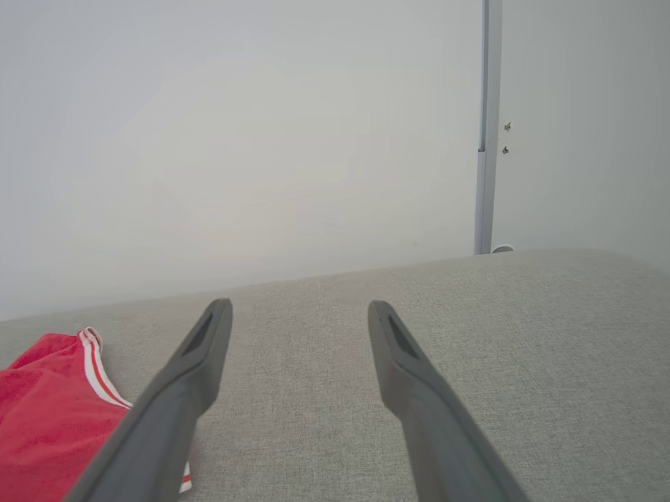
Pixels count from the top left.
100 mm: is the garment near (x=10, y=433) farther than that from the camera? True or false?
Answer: true
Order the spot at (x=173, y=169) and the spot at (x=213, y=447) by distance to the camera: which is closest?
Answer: the spot at (x=213, y=447)
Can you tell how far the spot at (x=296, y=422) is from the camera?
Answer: 245 mm
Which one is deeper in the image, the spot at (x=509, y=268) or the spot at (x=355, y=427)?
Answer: the spot at (x=509, y=268)
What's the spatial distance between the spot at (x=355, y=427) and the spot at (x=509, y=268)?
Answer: 278 mm
